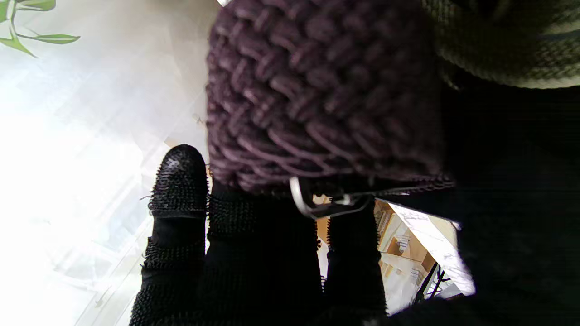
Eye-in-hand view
Seen from the camera, the spot at <168, 46> lies at a depth of 0.368 metres.
From where the picture was taken, the spot at <50, 206> is about 0.292 metres away.
The distance between the camera and the spot at <78, 42> comes out to 0.301 metres.
The real-world distance between the spot at <78, 42> and the spot at <50, 206> is approximately 0.203 metres.
From the spot at <67, 221> to the spot at <156, 131> it is 0.155 metres.
The depth of the spot at <111, 281> is 0.339 metres.
